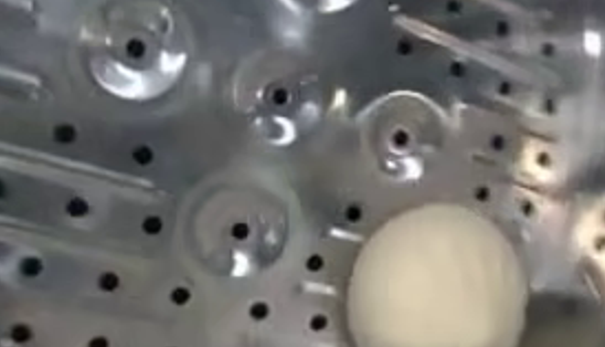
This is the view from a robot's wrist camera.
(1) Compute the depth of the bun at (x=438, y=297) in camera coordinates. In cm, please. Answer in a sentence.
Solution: The range from the camera to the bun at (x=438, y=297) is 26.7 cm.
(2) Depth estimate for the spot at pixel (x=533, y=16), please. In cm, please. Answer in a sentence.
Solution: From the viewpoint of this photo, the spot at pixel (x=533, y=16) is 29.6 cm away.
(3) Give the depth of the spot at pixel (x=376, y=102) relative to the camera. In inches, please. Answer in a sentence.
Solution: The camera is separated from the spot at pixel (x=376, y=102) by 11.4 in.
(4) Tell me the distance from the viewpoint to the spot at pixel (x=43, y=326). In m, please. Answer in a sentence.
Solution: From where the picture was taken, the spot at pixel (x=43, y=326) is about 0.273 m away.
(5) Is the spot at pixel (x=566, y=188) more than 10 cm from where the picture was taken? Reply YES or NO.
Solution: YES
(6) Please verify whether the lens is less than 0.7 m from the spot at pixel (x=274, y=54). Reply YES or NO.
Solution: YES
